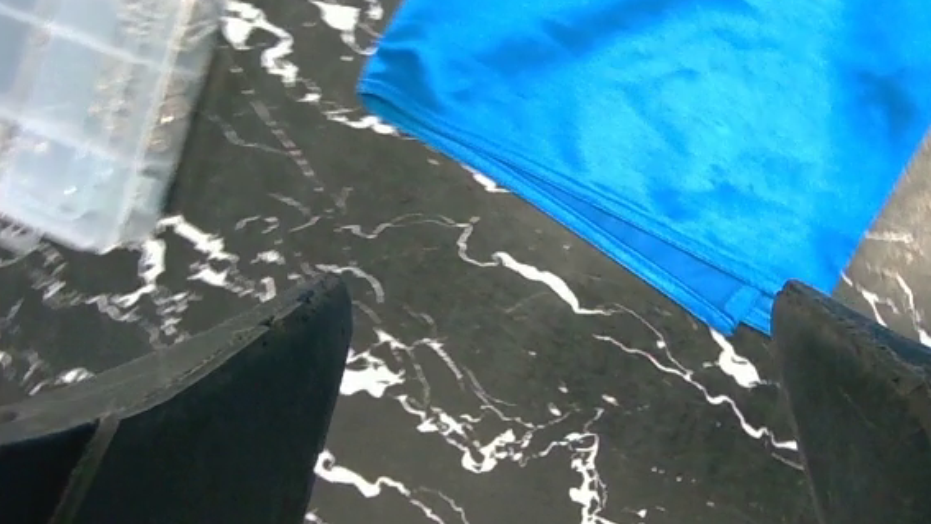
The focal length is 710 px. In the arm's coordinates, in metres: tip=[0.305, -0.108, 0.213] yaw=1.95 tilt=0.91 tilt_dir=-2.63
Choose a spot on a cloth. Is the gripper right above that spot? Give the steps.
Cloth: at (692, 18)
Spot straight below the gripper: (633, 252)
Gap right in the image ≈ 0.028 m
Gap up in the image ≈ 0.111 m
Image right, in the arm's axes = (cos(yaw), sin(yaw)) = (cos(1.95), sin(1.95)) = (-0.370, 0.929)
Image up, in the arm's axes = (-sin(yaw), cos(yaw)) = (-0.929, -0.370)
Move = gap right × image right + gap up × image up = 0.028 × (-0.370, 0.929) + 0.111 × (-0.929, -0.370) = (-0.113, -0.015) m
Target = tip + move = (0.305, -0.108) + (-0.113, -0.015) = (0.192, -0.123) m
Distance to move = √((-0.113)² + (-0.015)²) = 0.114 m
Lined up (within 0.02 m)? 0.114 ≥ 0.02, so no
